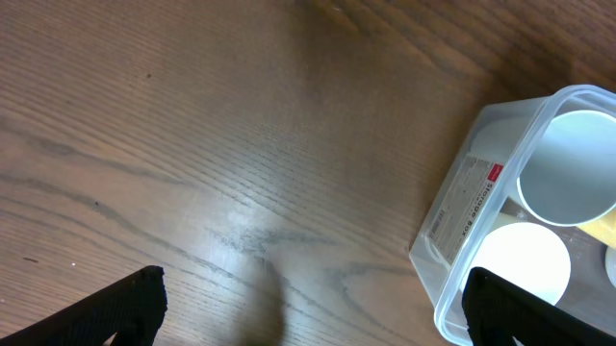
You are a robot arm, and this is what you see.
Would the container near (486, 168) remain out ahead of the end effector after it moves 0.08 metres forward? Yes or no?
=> yes
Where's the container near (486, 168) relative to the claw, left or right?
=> right
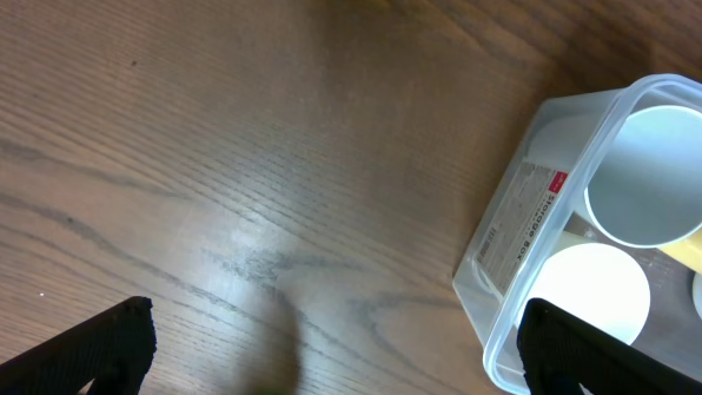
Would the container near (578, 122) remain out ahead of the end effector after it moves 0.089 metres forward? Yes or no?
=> yes
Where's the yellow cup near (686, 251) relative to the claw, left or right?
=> right
